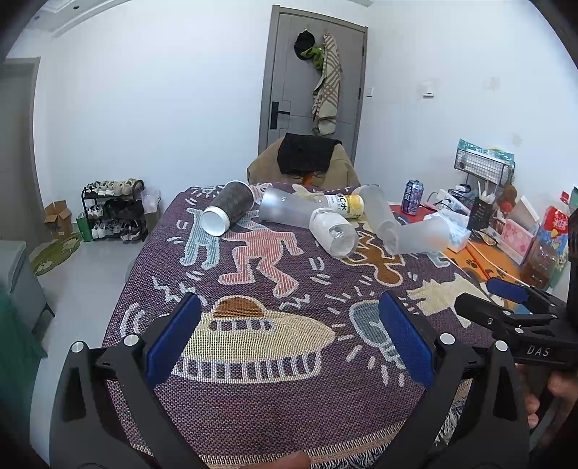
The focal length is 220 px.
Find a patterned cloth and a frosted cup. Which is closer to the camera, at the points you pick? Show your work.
Patterned cloth: pixel (289, 362), depth ≈ 22.1 cm
Frosted cup: pixel (284, 207), depth ≈ 49.2 cm
Comparison: 22.1 < 49.2
Answer: patterned cloth
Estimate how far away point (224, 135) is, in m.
1.651
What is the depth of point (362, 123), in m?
1.775
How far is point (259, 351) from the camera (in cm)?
23.0
